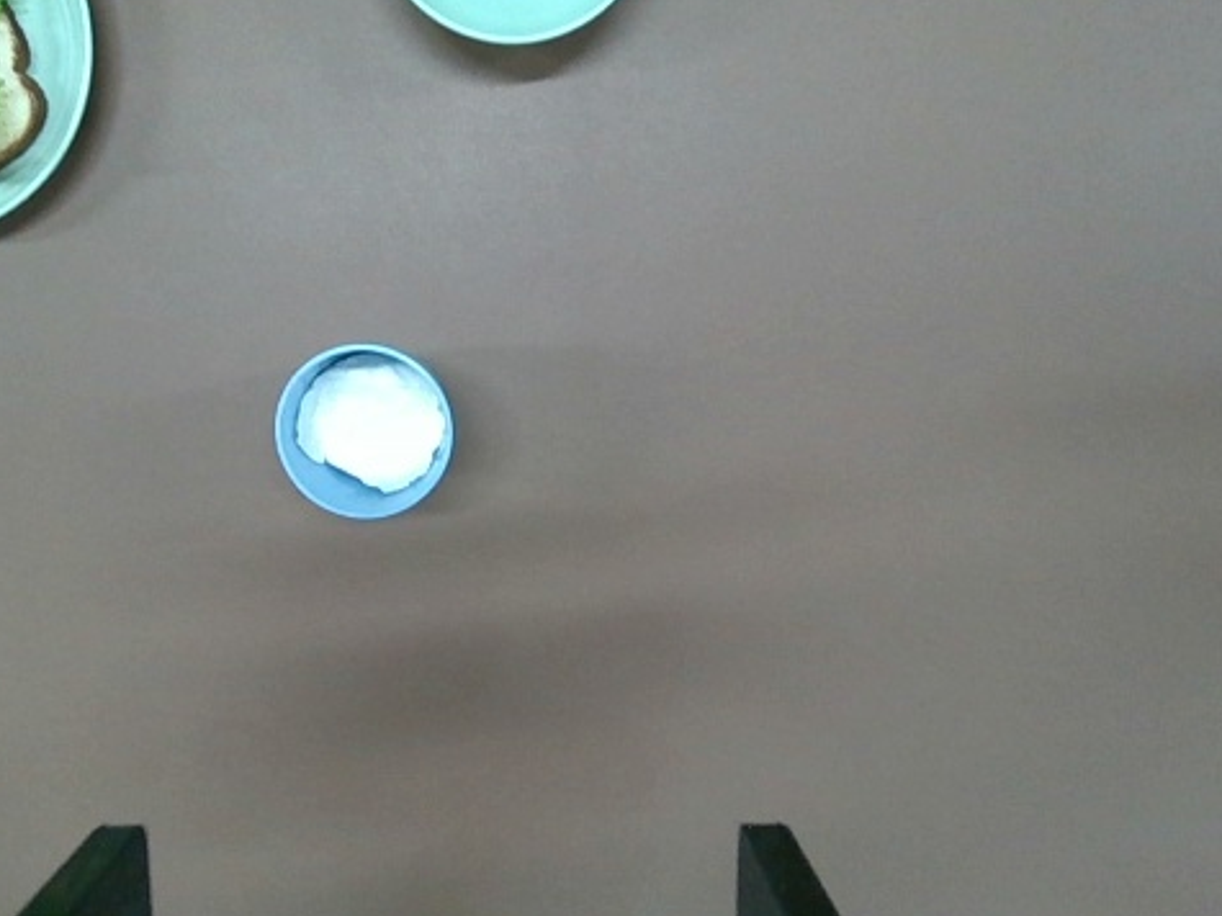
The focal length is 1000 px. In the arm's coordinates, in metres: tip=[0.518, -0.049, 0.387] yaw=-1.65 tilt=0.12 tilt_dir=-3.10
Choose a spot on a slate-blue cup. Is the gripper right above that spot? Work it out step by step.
Slate-blue cup: pixel (364, 430)
Spot straight below the gripper: (480, 439)
Offset right in the image ≈ -0.062 m
Offset up in the image ≈ 0.007 m
Image right, in the arm's axes = (cos(yaw), sin(yaw)) = (cos(-1.65), sin(-1.65)) = (-0.079, -0.997)
Image up, in the arm's axes = (-sin(yaw), cos(yaw)) = (0.997, -0.079)
Move = offset right · image right + offset up · image up = -0.062 · (-0.079, -0.997) + 0.007 · (0.997, -0.079) = (0.012, 0.061) m
Target = tip + move = (0.518, -0.049) + (0.012, 0.061) = (0.530, 0.012) m
Length of the move = √(0.012² + 0.061²) = 0.062 m
Lined up (within 0.02 m)? 0.062 ≥ 0.02, so no
